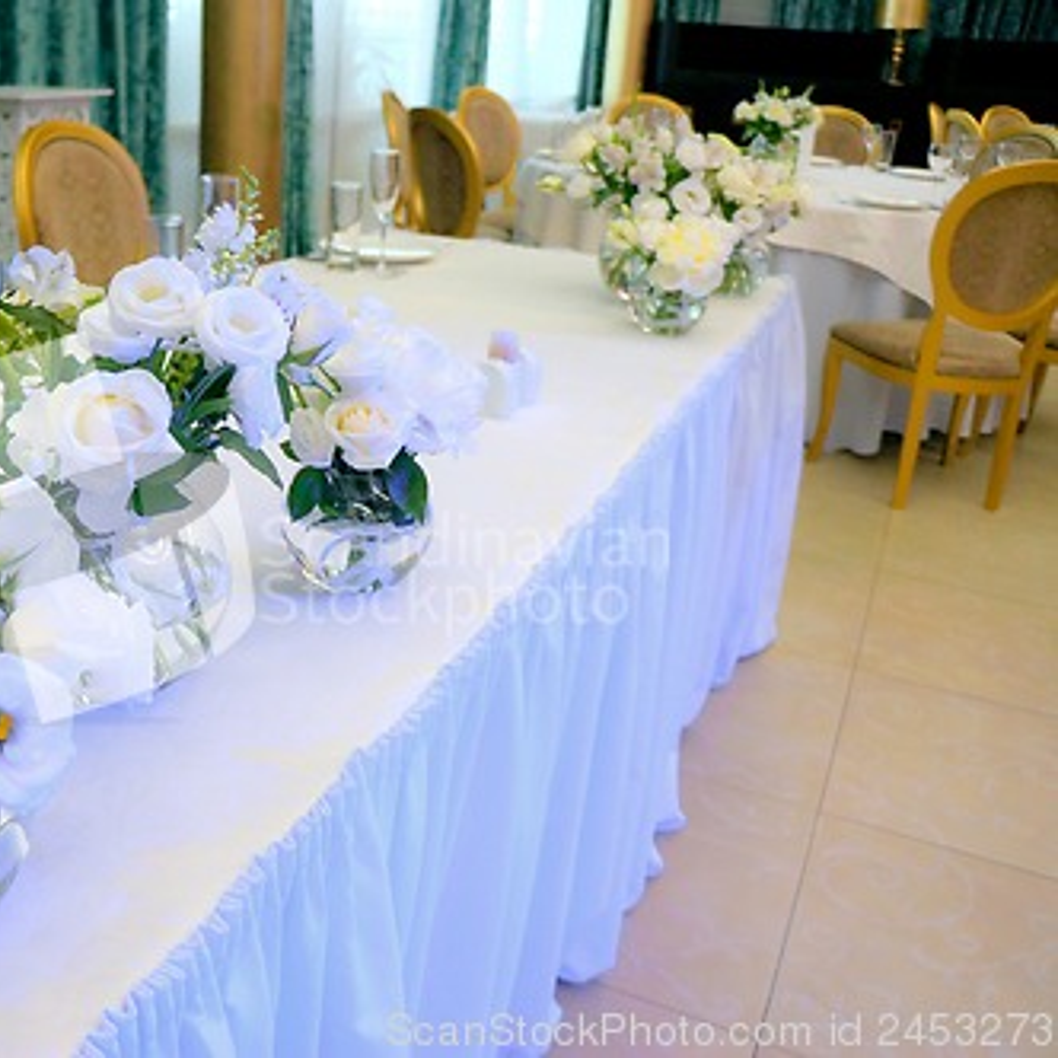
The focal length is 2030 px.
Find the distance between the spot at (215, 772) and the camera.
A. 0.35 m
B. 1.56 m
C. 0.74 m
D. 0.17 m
B
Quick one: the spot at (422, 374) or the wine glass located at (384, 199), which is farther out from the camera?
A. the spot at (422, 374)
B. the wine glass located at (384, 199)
B
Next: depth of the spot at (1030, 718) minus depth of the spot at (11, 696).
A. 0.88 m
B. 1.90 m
B
